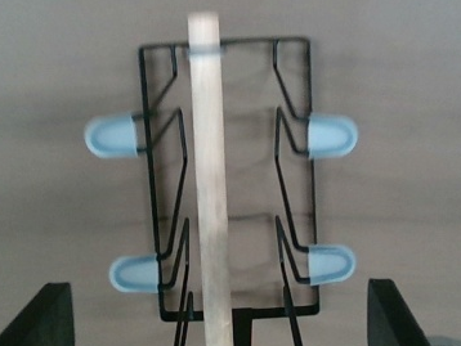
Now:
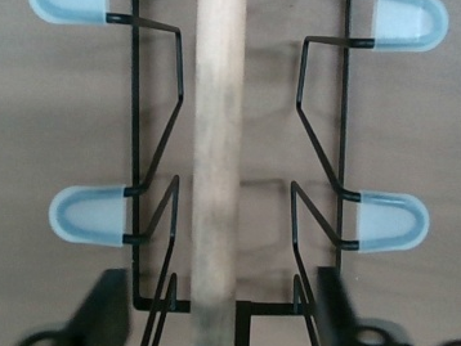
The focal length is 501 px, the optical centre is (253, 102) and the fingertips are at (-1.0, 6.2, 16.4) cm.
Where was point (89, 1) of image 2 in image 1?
[125, 141]
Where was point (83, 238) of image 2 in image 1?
[132, 289]
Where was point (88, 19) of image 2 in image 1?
[125, 153]
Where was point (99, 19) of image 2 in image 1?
[132, 153]
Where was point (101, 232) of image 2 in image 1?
[143, 284]
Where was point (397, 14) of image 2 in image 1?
[322, 132]
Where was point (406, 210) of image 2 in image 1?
[339, 256]
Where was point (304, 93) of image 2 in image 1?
[280, 148]
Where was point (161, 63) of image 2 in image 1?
[169, 132]
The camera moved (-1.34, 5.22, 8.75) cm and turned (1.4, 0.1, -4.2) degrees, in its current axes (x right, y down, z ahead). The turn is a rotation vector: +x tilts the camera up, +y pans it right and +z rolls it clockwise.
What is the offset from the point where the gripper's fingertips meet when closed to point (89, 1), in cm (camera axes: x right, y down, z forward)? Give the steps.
Match in image 1: (125, 141)
Lens distortion: small
Without the rotation = (125, 141) rotated by (-1.4, -0.1, 4.2) degrees = (121, 144)
Shift in y = 144 - 1 = 143 px
Pixels from centre = 144 - 102 = 42 px
Depth = (focal length * move down - pixels from centre * move ahead) / shift = (501 * 5.22 - 42 * 8.75) / 143 = (2615.22 - 367.5) / 143 = 2247.72 / 143 = 15.7 cm
Right of the camera = (x - centre x) * depth / focal length = (89 - 253) * 15.7 / 501 = -5.1 cm
Down from the camera = (y - centre y) * depth / focal length = (1 - 102) * 15.7 / 501 = -3.2 cm
Offset = (right, down, depth) - fingertips = (-5.1, -3.2, 15.7) - (-1.0, 6.2, 16.4) = (-4.1, -9.4, -0.7) cm
Between the fingers? no
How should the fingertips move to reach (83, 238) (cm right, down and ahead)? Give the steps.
Match in image 1: (132, 289)
Lens distortion: small
Without the rotation = (132, 289) rotated by (-1.4, -0.1, 4.2) degrees = (116, 294)
Shift in y = 294 - 238 = 56 px
Pixels from centre = 294 - 102 = 192 px
Depth = (focal length * move down - pixels from centre * move ahead) / shift = (501 * 5.22 - 192 * 8.75) / 56 = (2615.22 - 1680) / 56 = 935.22 / 56 = 16.7 cm
Right of the camera = (x - centre x) * depth / focal length = (83 - 253) * 16.7 / 501 = -5.7 cm
Down from the camera = (y - centre y) * depth / focal length = (238 - 102) * 16.7 / 501 = 4.5 cm
Offset = (right, down, depth) - fingertips = (-5.7, 4.5, 16.7) - (-1.0, 6.2, 16.4) = (-4.7, -1.7, 0.3) cm
Between the fingers? maybe
